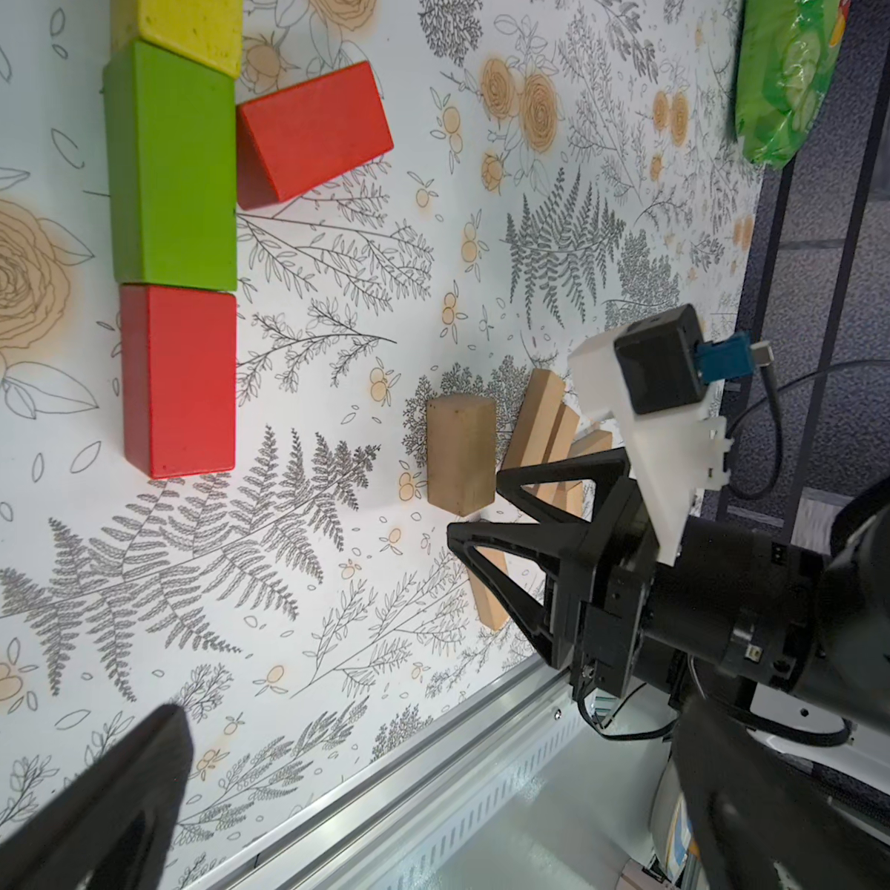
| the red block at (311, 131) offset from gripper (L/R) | 1.6 inches left |
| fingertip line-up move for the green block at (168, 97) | 2.9 inches left / 4.2 inches up |
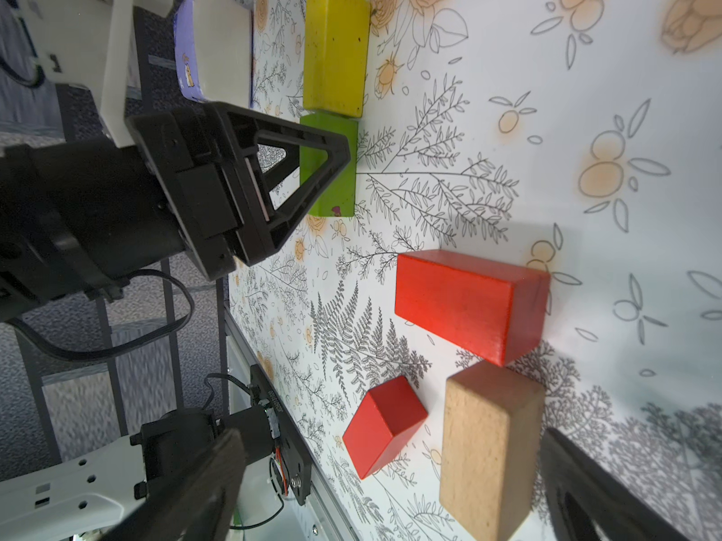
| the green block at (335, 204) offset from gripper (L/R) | 1.5 inches left |
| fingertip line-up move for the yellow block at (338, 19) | 1.2 inches left / 5.2 inches up |
